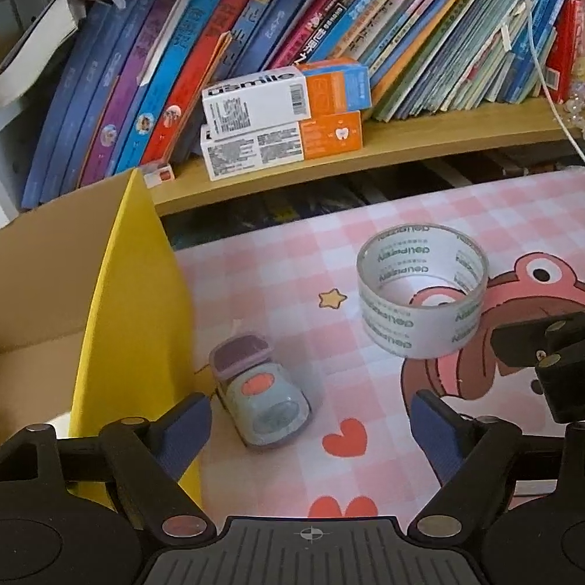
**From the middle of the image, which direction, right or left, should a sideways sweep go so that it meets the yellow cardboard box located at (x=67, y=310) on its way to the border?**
Left

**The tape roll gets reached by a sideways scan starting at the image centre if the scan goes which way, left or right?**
Right

